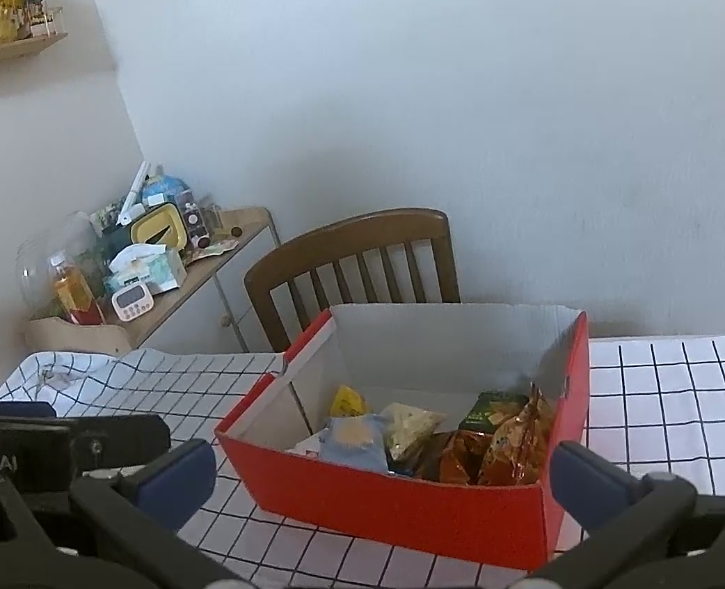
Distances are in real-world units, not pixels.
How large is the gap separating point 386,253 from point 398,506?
32.75 inches

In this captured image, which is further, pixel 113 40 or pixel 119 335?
pixel 113 40

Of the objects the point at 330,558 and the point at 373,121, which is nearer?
the point at 330,558

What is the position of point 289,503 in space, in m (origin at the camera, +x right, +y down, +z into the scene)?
(-0.065, 0.181, 0.424)

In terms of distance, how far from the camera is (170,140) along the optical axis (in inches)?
52.26

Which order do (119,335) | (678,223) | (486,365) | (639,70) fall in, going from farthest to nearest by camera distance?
(678,223), (639,70), (119,335), (486,365)

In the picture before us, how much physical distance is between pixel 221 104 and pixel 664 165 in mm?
1079

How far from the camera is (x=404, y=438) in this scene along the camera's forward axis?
44.2cm

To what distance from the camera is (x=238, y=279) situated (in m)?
1.176

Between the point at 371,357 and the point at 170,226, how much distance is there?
0.823 metres

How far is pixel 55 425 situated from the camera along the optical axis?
0.419 feet

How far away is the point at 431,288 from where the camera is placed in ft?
3.854

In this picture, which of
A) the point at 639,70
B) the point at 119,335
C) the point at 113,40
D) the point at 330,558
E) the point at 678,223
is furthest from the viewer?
the point at 113,40

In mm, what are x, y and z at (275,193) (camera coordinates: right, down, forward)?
(-226, -264, 1321)

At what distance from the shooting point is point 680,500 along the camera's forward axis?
0.071 metres

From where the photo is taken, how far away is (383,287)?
1.181 meters

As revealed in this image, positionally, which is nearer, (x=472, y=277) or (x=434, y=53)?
(x=434, y=53)

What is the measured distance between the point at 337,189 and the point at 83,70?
2.522 feet

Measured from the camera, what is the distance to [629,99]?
956 millimetres

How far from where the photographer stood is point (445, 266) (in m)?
1.117

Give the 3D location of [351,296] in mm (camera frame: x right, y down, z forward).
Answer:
(-24, 4, 1175)

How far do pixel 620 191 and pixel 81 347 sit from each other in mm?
1178

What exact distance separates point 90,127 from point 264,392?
42.44 inches
